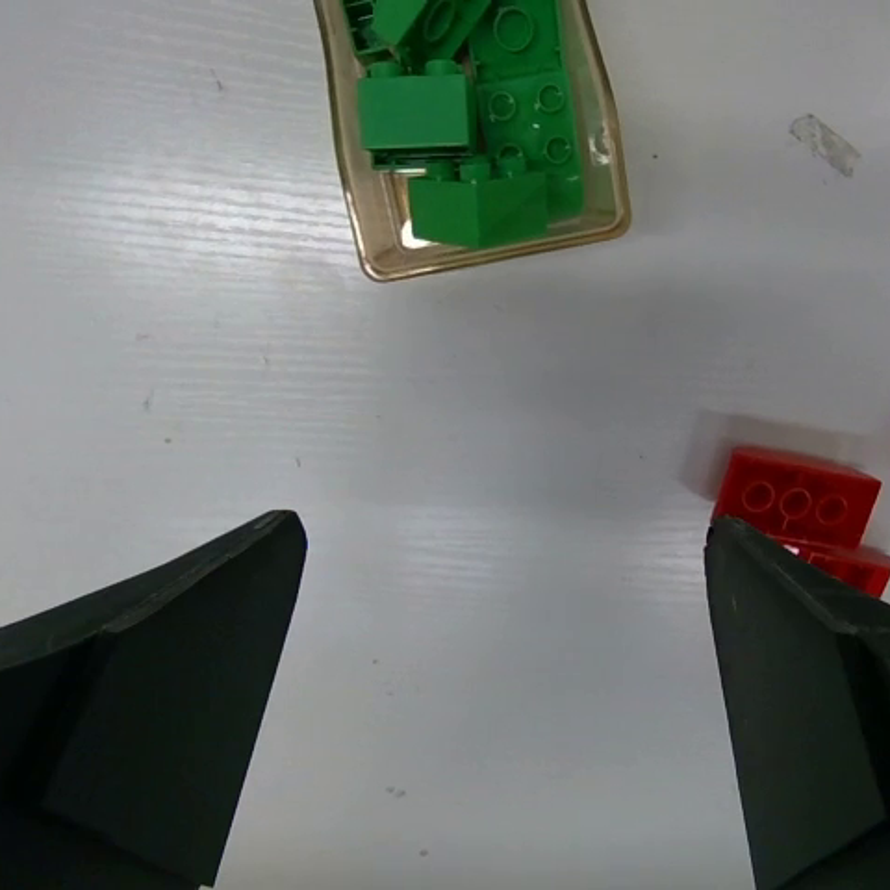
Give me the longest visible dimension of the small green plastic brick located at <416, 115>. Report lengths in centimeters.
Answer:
About 3.4 cm
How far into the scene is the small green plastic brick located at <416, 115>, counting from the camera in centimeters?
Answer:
About 20.8 cm
